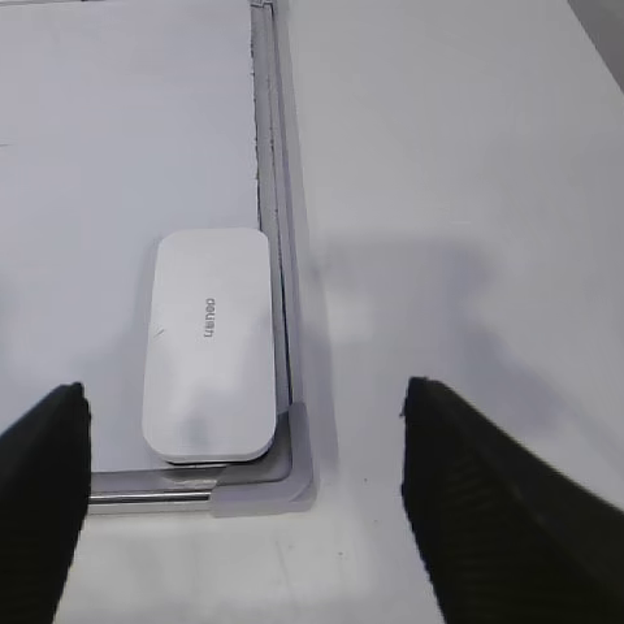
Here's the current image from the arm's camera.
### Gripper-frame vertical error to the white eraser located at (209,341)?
down by 79 mm

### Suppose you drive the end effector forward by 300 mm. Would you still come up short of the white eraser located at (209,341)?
nope

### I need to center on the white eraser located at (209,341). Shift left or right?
left

